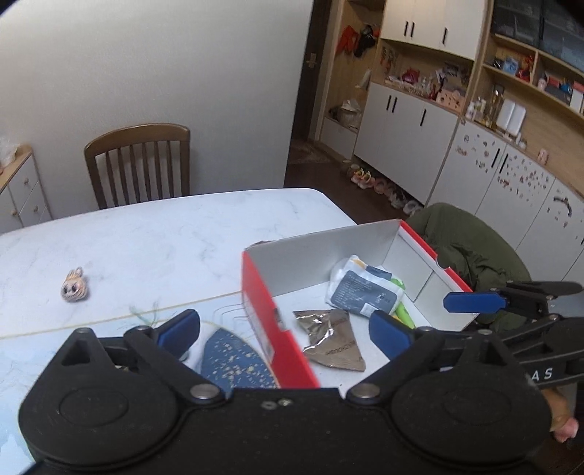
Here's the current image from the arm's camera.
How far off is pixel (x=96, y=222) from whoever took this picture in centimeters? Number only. 48.5
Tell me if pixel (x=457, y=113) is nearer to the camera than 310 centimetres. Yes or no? Yes.
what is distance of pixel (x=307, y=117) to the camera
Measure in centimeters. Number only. 298.6
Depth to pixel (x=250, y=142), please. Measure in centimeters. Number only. 128.1
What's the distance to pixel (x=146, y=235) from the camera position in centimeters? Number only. 48.1
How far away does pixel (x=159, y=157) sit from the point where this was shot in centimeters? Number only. 103.4
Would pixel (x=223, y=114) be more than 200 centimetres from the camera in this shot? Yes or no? No.
